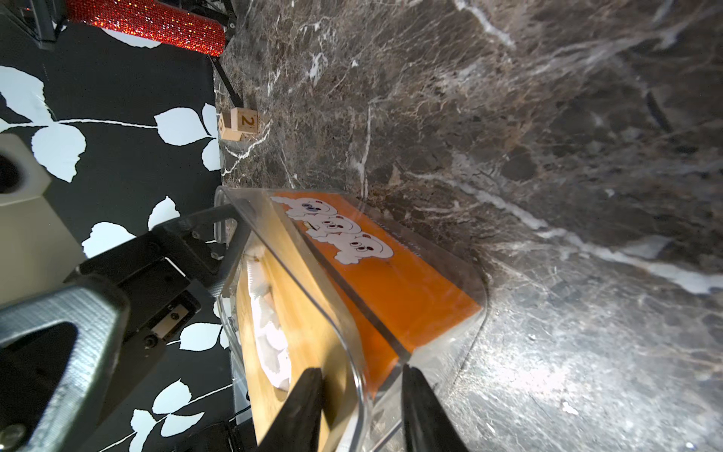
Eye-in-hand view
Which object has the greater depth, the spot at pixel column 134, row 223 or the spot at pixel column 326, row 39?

the spot at pixel column 134, row 223

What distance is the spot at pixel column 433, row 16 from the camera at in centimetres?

16 centimeters

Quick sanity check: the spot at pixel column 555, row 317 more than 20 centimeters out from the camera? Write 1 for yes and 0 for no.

0

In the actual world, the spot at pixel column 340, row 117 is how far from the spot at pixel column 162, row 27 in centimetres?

25 centimeters

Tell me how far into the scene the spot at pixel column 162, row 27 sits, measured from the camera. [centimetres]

29 centimeters

